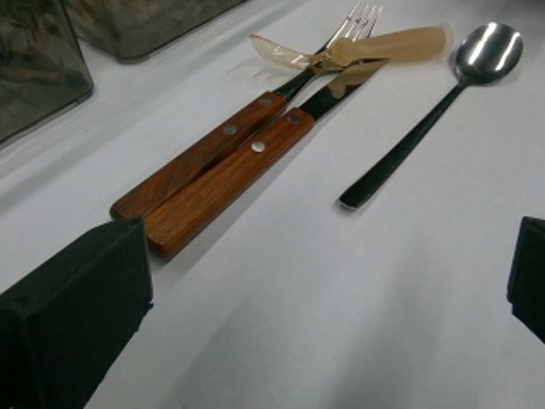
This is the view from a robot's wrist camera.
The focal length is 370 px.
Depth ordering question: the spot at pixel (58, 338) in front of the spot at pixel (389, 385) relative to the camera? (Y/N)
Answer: Y.
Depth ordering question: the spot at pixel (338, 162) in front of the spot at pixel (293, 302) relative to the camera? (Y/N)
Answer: N.
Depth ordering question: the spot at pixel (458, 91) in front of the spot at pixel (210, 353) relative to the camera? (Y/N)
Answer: N.
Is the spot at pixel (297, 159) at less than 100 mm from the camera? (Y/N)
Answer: N.
